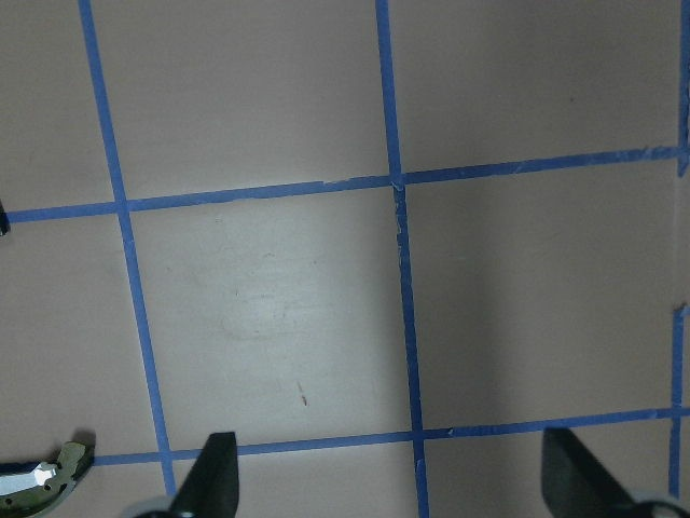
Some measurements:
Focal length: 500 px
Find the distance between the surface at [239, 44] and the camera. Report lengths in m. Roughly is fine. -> 0.41 metres.
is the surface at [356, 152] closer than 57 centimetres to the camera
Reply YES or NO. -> YES.
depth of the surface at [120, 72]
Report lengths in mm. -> 410 millimetres.
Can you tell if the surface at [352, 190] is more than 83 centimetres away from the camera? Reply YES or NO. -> NO.
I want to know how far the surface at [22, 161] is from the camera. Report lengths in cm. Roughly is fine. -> 42 centimetres.
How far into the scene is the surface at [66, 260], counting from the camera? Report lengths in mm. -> 439 millimetres.
